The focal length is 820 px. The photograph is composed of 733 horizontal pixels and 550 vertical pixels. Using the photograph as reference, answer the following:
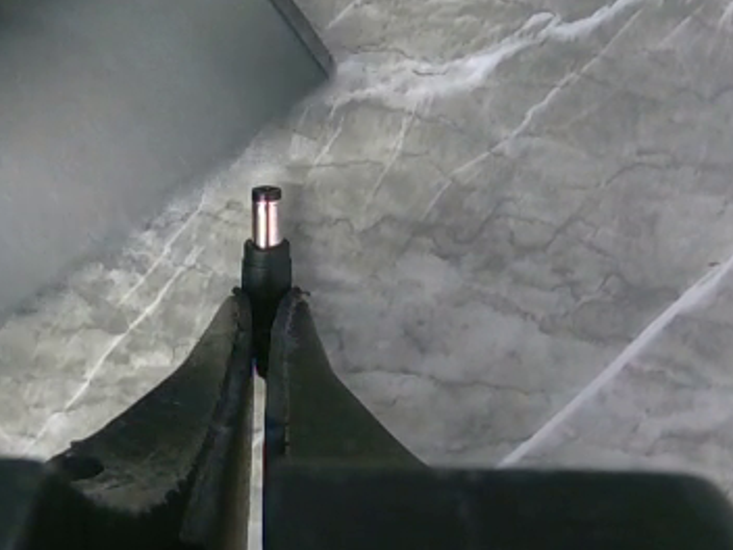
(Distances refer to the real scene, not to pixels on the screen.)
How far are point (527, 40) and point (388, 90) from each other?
2.5cm

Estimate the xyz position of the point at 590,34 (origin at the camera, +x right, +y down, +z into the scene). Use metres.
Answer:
(0.037, -0.040, 0.138)

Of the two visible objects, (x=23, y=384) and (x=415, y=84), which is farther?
(x=23, y=384)

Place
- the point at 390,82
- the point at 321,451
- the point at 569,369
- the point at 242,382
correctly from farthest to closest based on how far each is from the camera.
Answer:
the point at 569,369 → the point at 390,82 → the point at 242,382 → the point at 321,451

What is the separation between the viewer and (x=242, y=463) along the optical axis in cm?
7.8

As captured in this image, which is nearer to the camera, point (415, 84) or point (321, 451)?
point (321, 451)

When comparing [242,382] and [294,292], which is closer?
[242,382]

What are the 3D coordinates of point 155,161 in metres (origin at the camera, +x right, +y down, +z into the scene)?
(-0.037, -0.020, 0.138)

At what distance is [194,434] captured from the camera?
86mm

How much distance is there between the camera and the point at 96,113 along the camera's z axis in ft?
0.431

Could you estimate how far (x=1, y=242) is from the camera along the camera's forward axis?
0.139 meters

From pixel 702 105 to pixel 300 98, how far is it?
69 mm

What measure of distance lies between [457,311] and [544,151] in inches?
1.33

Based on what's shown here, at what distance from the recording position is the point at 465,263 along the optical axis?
0.153m

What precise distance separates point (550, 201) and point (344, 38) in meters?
0.047

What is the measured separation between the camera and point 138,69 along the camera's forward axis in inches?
5.09

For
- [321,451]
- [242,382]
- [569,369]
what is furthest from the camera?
[569,369]

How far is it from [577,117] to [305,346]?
0.064 meters

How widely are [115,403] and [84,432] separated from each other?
0.010 m

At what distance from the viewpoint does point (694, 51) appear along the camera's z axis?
0.456 ft

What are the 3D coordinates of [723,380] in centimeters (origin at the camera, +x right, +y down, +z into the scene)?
(6.7, 2.0, 16.3)

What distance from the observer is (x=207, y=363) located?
109mm

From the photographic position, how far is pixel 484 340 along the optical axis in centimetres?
15.9
